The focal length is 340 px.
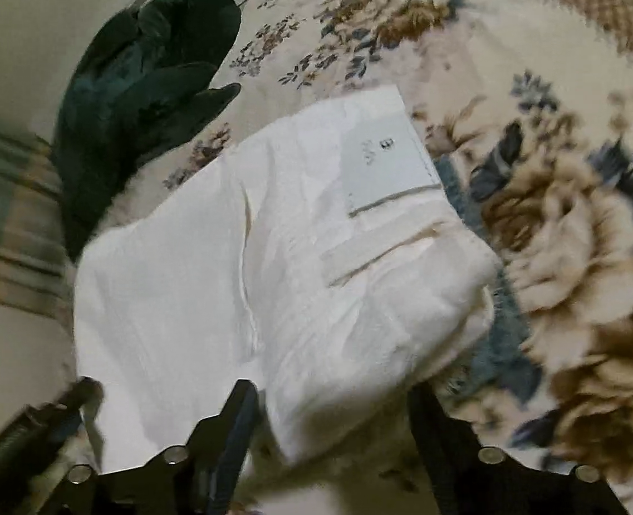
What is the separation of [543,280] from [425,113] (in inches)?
4.70

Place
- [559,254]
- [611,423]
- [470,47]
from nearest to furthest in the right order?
1. [611,423]
2. [559,254]
3. [470,47]

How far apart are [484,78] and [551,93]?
0.042 metres

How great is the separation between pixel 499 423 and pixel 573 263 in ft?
0.234

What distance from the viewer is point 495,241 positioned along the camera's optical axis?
0.141m

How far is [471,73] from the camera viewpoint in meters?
0.169

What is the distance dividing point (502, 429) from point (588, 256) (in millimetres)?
79

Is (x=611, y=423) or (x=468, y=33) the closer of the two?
(x=611, y=423)

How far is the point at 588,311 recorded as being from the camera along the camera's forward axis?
100 millimetres

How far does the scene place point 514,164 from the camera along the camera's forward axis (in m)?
0.139

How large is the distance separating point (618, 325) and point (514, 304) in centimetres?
4.7

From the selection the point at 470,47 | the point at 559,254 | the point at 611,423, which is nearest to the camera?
the point at 611,423

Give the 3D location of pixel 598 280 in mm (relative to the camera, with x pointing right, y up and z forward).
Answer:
(111, -5, 101)

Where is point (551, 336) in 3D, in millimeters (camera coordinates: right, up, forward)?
(91, -28, 108)

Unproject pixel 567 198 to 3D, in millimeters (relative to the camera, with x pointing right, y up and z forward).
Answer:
(108, 29, 119)

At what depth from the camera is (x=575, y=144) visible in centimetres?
12.1

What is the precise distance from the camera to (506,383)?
0.115 metres

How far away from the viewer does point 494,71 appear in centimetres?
16.0

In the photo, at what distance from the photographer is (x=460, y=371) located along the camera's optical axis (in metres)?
0.128

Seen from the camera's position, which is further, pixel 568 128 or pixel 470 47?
pixel 470 47

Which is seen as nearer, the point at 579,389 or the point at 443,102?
the point at 579,389

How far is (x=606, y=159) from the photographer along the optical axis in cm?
11.0

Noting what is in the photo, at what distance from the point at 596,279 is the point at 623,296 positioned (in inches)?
0.55
